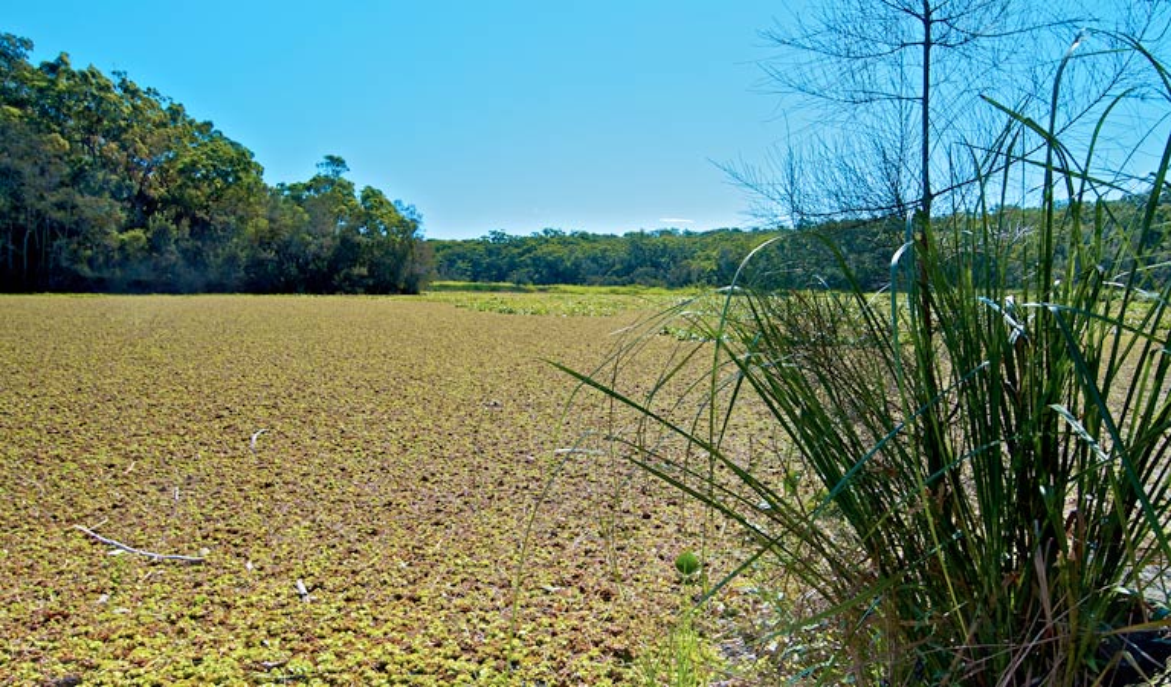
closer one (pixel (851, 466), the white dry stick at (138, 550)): Pixel (851, 466).
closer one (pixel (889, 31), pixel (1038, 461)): Pixel (1038, 461).
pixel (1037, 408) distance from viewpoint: 243 centimeters.
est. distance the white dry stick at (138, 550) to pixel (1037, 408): 444 centimeters.
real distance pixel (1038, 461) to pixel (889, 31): 257 centimeters.
